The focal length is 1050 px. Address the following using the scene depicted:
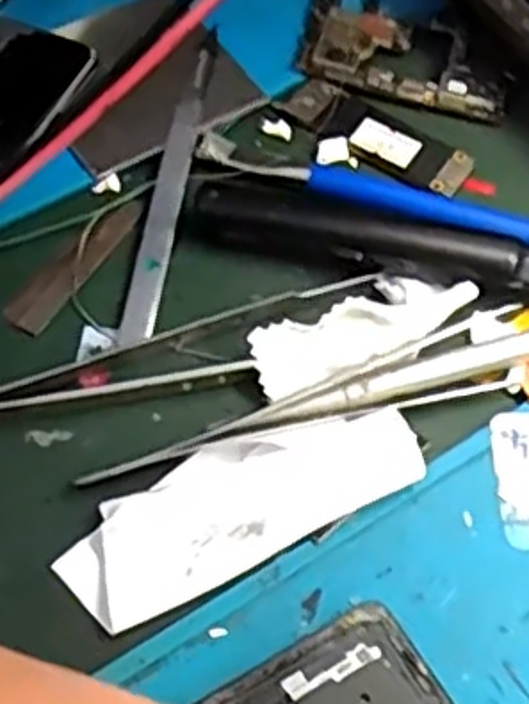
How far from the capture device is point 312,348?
290 millimetres

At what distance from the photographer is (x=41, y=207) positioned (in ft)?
1.05

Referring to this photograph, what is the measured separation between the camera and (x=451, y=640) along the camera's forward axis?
0.26 m

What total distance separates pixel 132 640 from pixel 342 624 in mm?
52

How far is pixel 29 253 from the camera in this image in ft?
1.03

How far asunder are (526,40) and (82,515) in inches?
7.90

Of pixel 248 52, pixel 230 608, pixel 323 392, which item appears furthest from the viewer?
pixel 248 52

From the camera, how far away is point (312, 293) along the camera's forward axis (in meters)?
0.31

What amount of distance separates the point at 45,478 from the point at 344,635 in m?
0.09

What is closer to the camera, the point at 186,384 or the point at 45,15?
the point at 186,384

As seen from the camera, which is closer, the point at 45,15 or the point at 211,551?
the point at 211,551

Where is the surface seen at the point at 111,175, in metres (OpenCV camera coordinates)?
(-0.048, -0.055, 0.328)

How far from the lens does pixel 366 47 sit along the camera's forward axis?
362 mm

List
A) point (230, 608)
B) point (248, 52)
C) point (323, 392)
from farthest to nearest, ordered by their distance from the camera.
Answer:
point (248, 52) → point (323, 392) → point (230, 608)

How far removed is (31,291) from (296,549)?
110 millimetres

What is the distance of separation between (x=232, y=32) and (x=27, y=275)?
0.12 meters

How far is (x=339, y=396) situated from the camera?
285 mm

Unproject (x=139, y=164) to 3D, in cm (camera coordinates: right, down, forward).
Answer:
(-3.9, -5.8, 32.9)

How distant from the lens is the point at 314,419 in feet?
0.93

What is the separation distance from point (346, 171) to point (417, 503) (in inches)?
4.66

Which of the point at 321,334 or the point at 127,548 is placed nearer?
the point at 127,548

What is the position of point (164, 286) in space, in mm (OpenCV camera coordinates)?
(-29, -19, 307)

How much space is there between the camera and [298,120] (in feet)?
1.14
